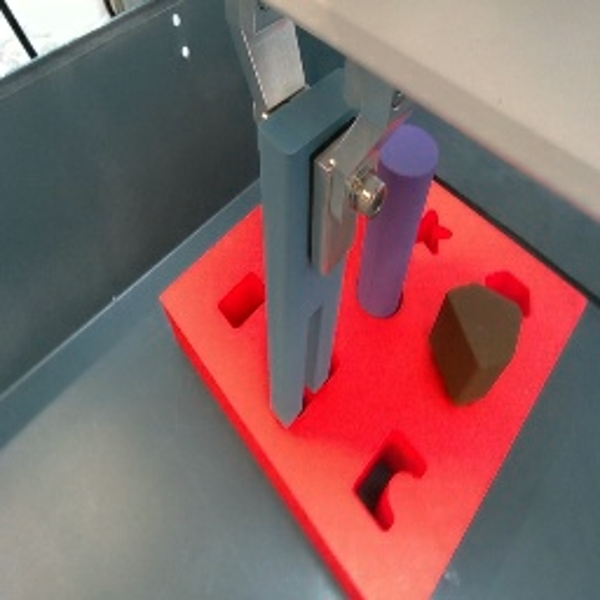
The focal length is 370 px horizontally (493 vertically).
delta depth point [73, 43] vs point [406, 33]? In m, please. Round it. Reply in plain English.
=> It's 0.19 m farther away.
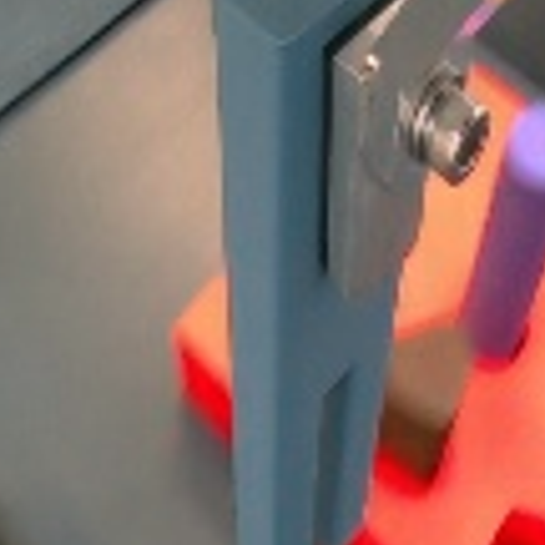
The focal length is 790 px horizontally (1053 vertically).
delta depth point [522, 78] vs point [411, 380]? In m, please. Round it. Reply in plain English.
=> It's 0.23 m farther away.
